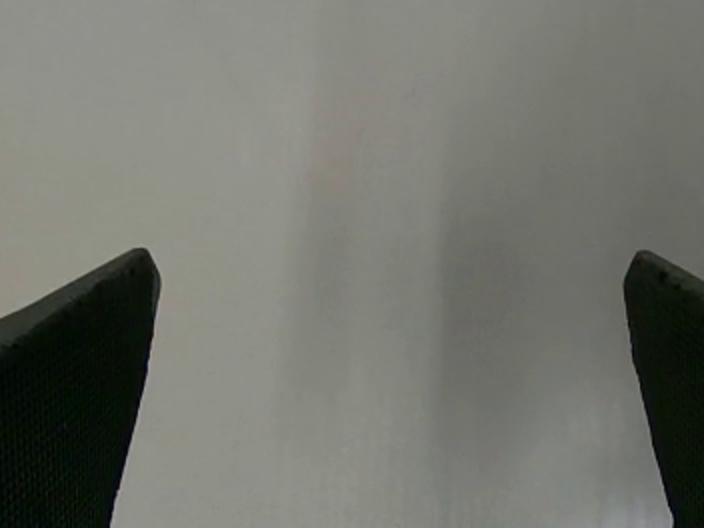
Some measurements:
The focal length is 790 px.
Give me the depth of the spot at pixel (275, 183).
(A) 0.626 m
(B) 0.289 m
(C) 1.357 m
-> B
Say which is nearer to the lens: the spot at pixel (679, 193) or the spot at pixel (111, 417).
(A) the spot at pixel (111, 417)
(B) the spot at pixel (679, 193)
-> A
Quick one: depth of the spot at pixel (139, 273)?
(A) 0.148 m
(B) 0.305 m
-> A
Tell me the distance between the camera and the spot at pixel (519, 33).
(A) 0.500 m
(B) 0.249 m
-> B
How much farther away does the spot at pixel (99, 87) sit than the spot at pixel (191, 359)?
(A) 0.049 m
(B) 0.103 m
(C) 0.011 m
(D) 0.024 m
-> A
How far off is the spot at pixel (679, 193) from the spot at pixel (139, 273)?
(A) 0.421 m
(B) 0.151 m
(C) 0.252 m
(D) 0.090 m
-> B
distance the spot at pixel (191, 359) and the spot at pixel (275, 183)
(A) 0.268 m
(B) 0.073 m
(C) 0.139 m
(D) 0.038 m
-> B
